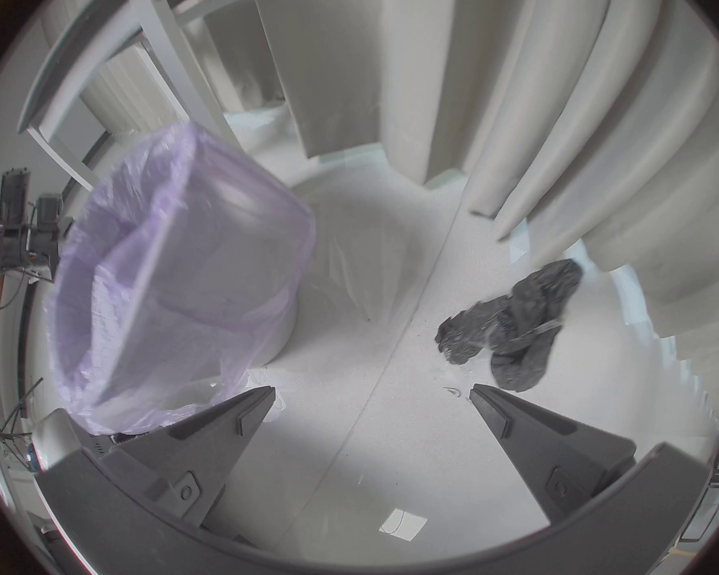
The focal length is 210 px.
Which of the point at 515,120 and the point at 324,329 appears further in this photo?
the point at 324,329

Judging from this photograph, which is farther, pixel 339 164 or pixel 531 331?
pixel 339 164

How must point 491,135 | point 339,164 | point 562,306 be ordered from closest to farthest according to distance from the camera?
point 562,306 → point 491,135 → point 339,164

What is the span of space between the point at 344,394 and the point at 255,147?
22.37 inches

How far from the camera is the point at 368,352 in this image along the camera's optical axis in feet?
0.93

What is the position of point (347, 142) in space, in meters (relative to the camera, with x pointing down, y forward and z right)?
(-0.276, 0.354, -0.026)

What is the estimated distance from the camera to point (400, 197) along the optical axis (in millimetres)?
351

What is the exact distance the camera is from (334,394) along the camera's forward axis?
0.27 metres

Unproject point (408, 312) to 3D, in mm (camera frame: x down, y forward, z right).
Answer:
(36, 295, 69)

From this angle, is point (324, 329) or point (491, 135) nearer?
point (491, 135)

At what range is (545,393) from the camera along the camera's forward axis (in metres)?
0.23

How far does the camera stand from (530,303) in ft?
0.48

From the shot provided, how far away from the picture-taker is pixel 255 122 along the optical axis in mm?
481

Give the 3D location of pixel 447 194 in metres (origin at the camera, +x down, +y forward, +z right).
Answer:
(-0.169, 0.345, 0.159)

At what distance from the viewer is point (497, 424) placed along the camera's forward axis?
2.60 inches

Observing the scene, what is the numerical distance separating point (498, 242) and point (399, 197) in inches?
7.43

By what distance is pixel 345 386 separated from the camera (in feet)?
0.90

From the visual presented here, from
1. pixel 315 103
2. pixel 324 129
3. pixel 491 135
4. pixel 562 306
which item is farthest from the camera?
pixel 324 129

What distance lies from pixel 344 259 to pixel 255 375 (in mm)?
225

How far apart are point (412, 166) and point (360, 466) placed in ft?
1.48

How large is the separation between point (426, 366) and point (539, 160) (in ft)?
0.94

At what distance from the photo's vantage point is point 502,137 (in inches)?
6.88

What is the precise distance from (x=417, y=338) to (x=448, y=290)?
0.09 m
